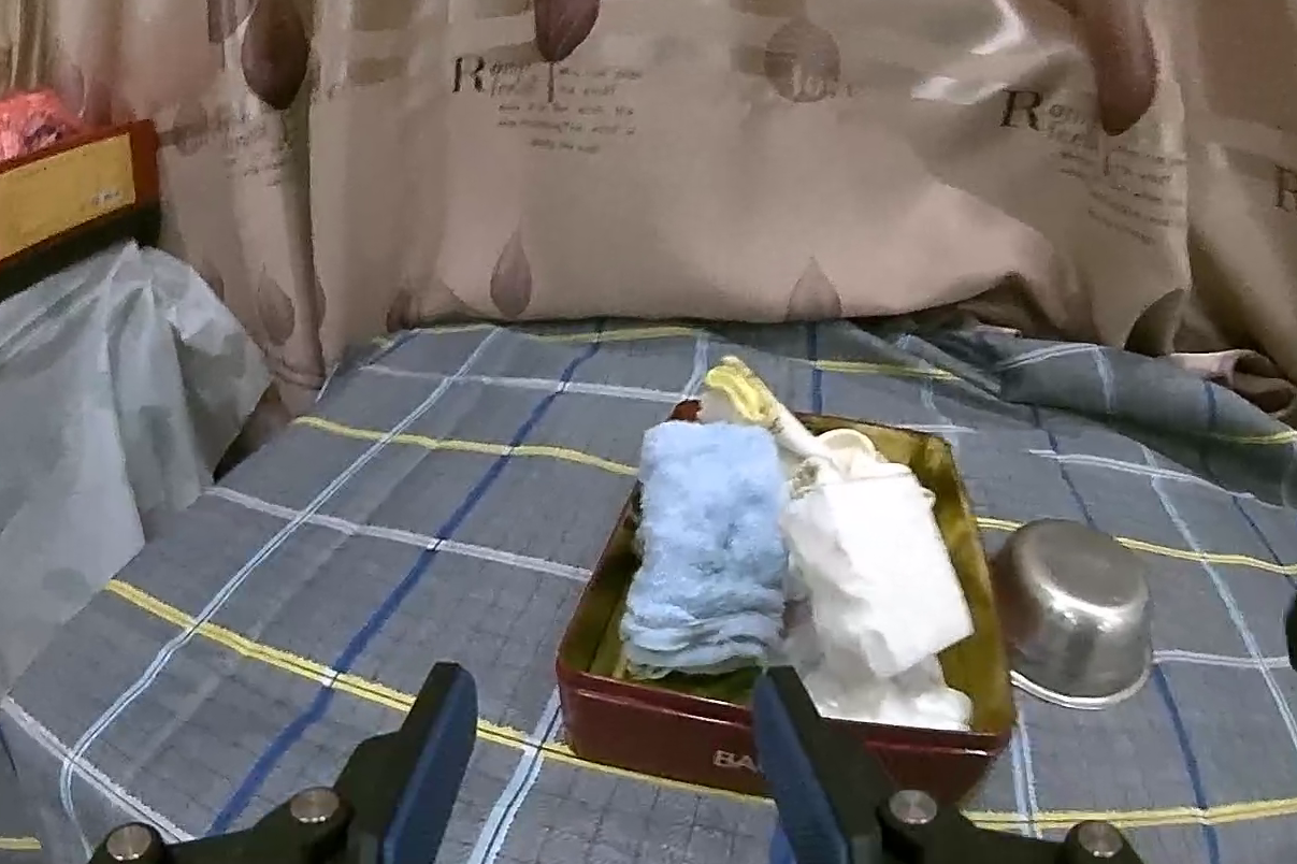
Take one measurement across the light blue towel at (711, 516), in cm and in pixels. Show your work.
Physical size ≈ 10.9 cm
Edge pixels: (696, 672), (721, 424)
Size in the image = √((721 − 696)² + (672 − 424)²) = 249 px
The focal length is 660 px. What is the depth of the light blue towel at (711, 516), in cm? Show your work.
Depth = focal length × physical size / size in the image = 660 × 10.9 / 249 = 28.9 cm
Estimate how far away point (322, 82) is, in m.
0.491
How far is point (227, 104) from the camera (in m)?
0.501
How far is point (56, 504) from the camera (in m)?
0.597
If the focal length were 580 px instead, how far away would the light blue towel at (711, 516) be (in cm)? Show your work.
Depth = focal length × physical size / size in the image = 580 × 10.9 / 249 = 25.4 cm
